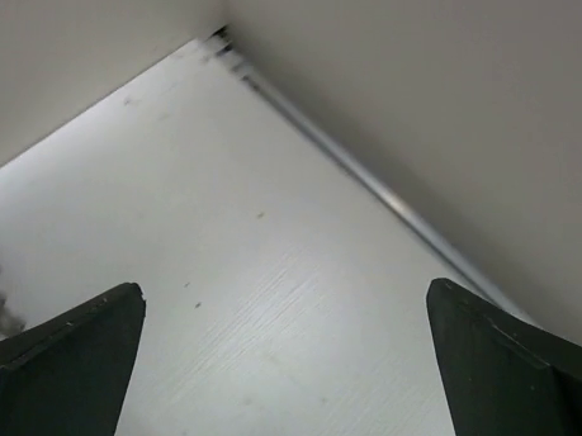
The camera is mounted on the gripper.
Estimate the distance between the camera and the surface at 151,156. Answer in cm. 52.2
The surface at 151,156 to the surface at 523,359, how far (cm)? 48.3
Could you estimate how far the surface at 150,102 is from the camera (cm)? 54.8
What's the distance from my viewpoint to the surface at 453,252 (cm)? 51.8
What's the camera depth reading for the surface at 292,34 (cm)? 52.8
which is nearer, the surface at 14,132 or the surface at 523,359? surface at 523,359
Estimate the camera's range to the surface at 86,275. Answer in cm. 46.8
